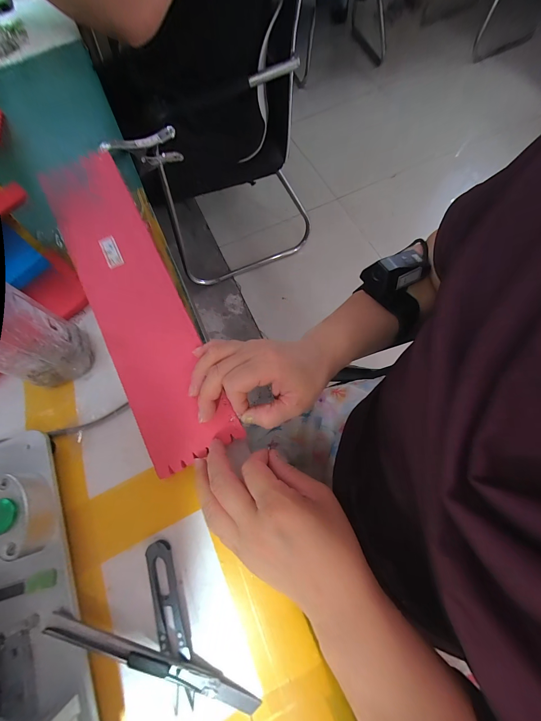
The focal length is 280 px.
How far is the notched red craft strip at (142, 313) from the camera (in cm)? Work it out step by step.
Edges: (66, 167), (202, 456)
Physical span ≈ 32.2 cm
Span in pixels = √((202 − 66)² + (456 − 167)²) = 319 px
Distance = focal length × physical span / span in pixels = 280 × 32.2 / 319 = 28.3 cm
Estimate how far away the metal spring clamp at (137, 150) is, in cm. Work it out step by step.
Edges: (100, 150), (175, 130)
Physical span ≈ 11.3 cm
Span in pixels = √((175 − 100)² + (150 − 130)²) = 78 px
Distance = focal length × physical span / span in pixels = 280 × 11.3 / 78 = 40.6 cm
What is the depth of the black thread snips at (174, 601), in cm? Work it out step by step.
Edges: (160, 538), (178, 659)
Physical span ≈ 8.8 cm
Span in pixels = √((178 − 160)² + (659 − 538)²) = 122 px
Distance = focal length × physical span / span in pixels = 280 × 8.8 / 122 = 20.2 cm
